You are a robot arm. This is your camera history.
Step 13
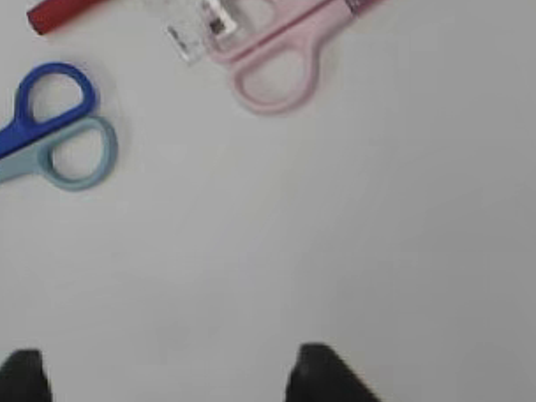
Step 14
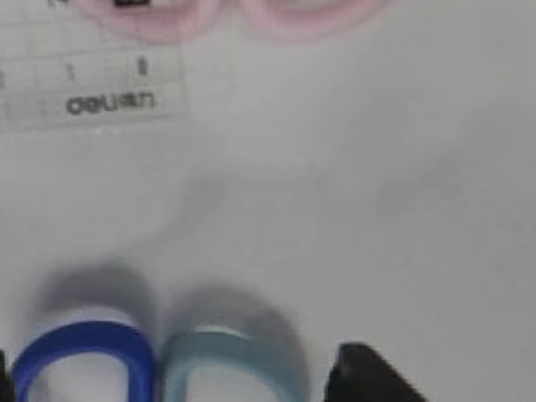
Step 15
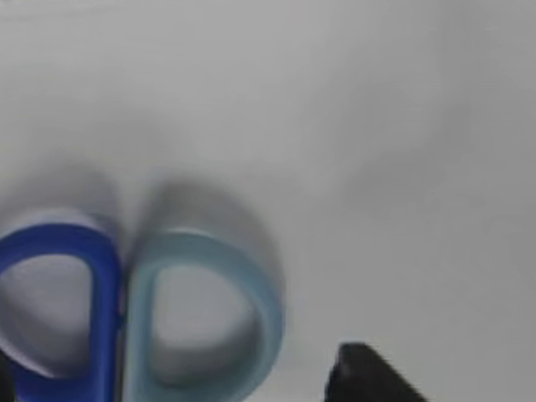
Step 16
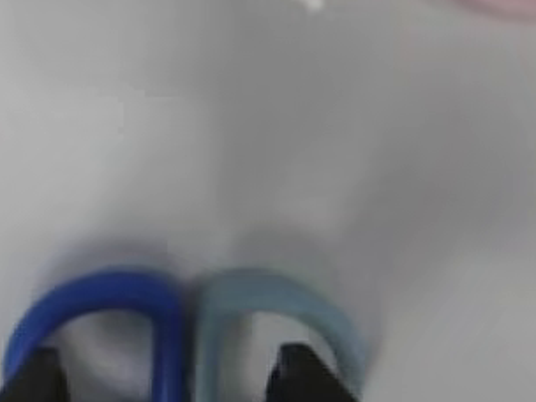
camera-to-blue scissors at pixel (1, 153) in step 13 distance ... 35.0 centimeters
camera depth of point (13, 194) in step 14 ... 13.9 centimeters
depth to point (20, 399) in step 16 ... 9.7 centimeters
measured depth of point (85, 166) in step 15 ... 13.5 centimeters
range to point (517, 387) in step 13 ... 32.3 centimeters
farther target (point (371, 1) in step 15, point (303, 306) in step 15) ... point (303, 306) in step 15
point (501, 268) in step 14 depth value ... 14.3 centimeters
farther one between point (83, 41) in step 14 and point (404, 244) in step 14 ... point (404, 244) in step 14
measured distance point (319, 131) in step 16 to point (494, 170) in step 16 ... 2.5 centimeters
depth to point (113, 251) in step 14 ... 14.3 centimeters
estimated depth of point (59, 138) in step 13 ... 34.8 centimeters
